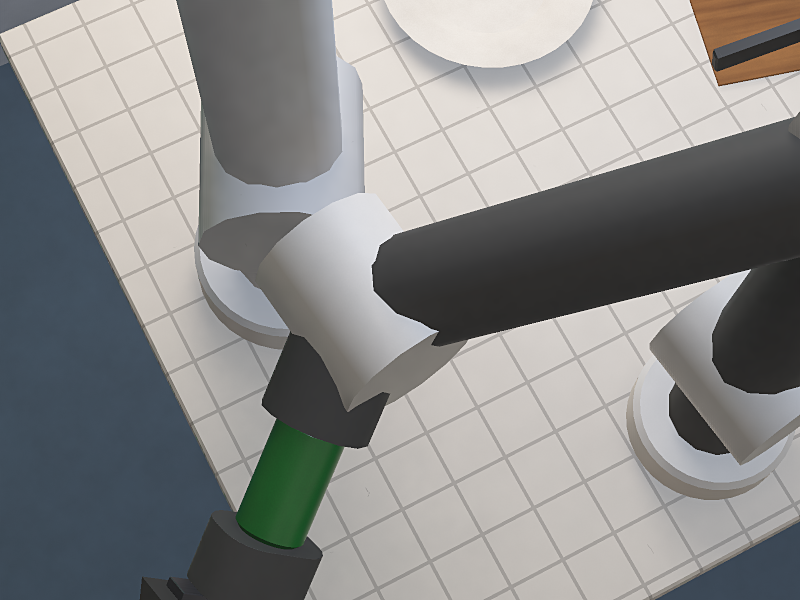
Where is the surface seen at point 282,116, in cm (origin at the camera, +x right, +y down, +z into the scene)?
(-6.0, -9.4, 81.5)

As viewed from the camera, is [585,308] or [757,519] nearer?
[585,308]

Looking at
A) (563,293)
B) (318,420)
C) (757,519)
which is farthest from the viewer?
(757,519)

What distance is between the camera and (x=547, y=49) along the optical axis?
1.148 m

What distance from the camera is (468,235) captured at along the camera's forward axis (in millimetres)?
791

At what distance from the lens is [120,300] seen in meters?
1.732

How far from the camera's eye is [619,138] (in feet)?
3.749

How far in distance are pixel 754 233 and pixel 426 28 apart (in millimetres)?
487

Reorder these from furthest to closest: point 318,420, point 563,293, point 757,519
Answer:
point 757,519 → point 318,420 → point 563,293

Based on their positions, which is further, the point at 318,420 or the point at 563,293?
the point at 318,420

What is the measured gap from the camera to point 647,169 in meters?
0.750

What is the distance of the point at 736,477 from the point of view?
102.1 cm

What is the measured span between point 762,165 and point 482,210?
0.153 meters

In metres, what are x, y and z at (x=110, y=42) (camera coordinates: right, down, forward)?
(-0.210, -0.187, 1.157)

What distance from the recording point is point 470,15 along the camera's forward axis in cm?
117.0

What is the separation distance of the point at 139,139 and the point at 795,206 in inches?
22.10

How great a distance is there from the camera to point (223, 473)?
1.047 metres

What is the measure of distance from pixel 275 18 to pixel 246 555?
28.9cm

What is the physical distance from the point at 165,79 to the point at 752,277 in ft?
1.599

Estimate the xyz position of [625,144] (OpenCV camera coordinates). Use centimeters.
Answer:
(16.1, -11.1, 114.1)

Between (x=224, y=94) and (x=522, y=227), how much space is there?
164 millimetres

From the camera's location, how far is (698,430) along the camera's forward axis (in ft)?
3.279
